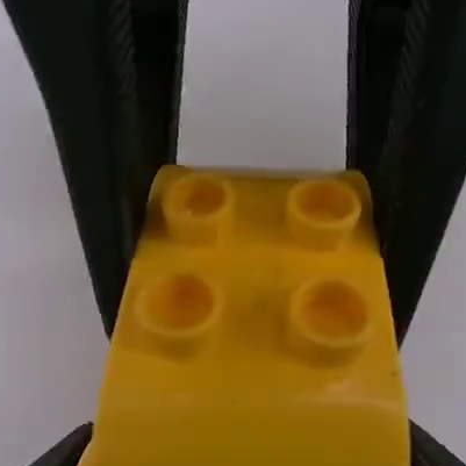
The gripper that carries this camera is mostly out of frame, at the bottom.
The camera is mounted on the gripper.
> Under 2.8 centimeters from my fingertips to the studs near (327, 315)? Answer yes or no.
No.
